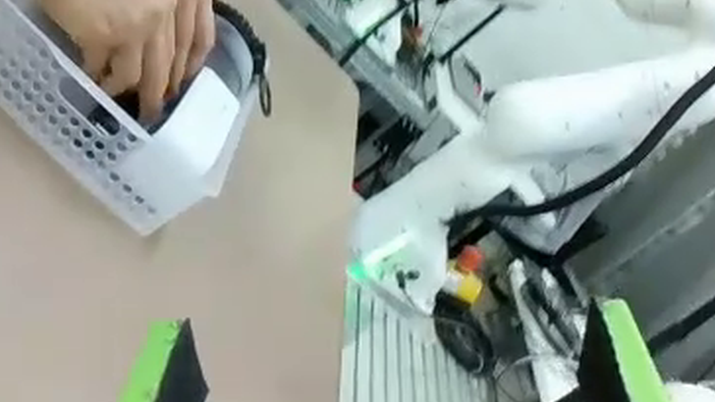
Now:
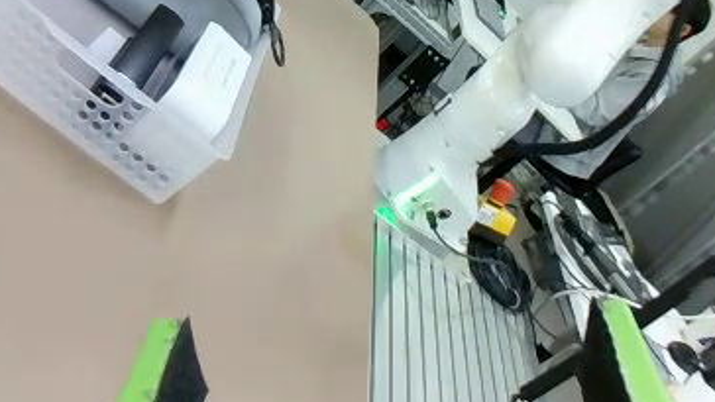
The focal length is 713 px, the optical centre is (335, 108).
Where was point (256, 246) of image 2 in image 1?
[234, 284]
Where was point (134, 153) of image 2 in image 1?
[124, 184]
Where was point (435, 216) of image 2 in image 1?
[403, 276]
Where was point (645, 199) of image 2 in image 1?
[609, 276]
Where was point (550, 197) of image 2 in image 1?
[518, 265]
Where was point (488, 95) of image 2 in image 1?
[462, 164]
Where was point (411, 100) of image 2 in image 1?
[382, 169]
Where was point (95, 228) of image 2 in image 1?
[84, 251]
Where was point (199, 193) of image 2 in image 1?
[183, 229]
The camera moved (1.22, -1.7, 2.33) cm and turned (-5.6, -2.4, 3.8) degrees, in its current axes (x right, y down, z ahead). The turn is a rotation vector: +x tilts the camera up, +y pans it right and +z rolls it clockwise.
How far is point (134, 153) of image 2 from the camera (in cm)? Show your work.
Match in image 1: (124, 184)
Lens distortion: too large to triangulate
Depth by eye ≈ 47.8 cm
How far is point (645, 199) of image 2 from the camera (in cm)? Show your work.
Match in image 1: (609, 276)
Lens distortion: too large to triangulate
Depth by eye ≈ 381.1 cm
